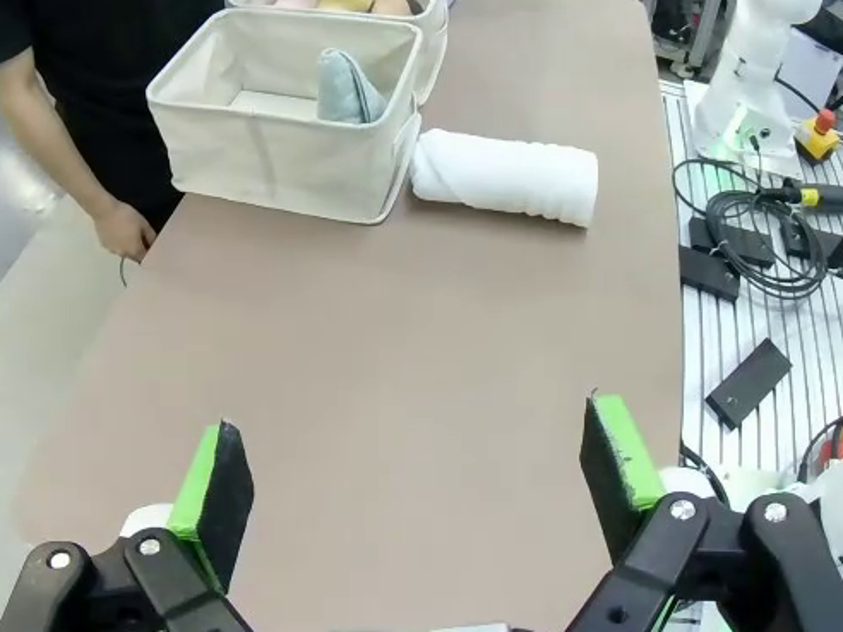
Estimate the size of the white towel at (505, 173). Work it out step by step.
True size ≈ 20.4 cm
Edges: (415, 158), (596, 190)
Size in the image = sqrt((596 - 415)^2 + (190 - 158)^2) = 184 px
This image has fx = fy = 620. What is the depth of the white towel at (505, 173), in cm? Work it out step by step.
Distance = focal length * true size / size in the image = 620 * 20.4 / 184 = 68.7 cm
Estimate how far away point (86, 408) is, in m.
0.563
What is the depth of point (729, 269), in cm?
80.9
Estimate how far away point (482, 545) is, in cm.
47.5
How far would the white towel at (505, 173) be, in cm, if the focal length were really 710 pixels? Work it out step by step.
Distance = focal length * true size / size in the image = 710 * 20.4 / 184 = 78.7 cm
